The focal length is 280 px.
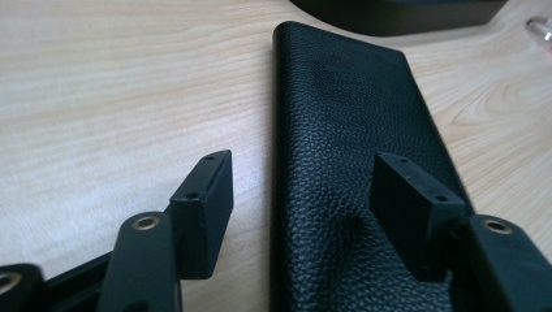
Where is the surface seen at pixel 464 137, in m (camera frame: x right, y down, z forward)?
(0.126, -0.013, 0.188)

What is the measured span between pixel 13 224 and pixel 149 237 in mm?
73

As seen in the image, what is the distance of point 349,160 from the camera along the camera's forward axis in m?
0.130

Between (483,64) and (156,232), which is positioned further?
(483,64)

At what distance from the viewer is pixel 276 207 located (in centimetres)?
11.4

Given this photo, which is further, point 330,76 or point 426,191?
point 330,76

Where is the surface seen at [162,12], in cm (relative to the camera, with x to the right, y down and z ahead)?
(-7.4, -9.4, 18.3)

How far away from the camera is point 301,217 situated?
0.358 feet

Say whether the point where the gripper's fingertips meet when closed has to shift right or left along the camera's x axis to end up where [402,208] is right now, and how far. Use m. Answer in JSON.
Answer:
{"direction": "right", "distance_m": 0.027}

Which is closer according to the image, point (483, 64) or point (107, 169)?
point (107, 169)

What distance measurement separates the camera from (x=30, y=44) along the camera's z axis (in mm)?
141

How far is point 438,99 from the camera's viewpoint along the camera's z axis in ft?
0.677

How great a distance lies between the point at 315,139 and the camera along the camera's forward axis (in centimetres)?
13.2

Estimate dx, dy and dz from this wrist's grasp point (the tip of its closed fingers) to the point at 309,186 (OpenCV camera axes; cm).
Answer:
(0.4, 0.5, 0.4)

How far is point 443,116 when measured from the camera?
19.6 centimetres

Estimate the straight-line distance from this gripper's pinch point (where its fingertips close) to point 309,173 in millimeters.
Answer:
9

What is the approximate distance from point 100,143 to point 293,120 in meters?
0.086

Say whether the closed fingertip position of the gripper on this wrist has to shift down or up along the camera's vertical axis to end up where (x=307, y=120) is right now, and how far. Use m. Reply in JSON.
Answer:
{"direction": "up", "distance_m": 0.025}

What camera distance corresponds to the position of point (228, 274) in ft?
0.343

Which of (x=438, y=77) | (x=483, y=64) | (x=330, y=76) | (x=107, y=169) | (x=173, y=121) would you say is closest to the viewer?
(x=107, y=169)

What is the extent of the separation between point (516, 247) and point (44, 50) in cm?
19.9

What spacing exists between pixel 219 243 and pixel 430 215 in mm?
57

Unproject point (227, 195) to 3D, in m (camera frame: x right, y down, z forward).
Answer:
(-0.016, 0.013, 0.092)

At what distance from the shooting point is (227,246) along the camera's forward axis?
0.362 ft

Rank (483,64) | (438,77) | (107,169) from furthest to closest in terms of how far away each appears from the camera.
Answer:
1. (483,64)
2. (438,77)
3. (107,169)

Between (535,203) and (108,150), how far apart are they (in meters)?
0.235

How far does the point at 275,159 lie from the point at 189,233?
66 mm
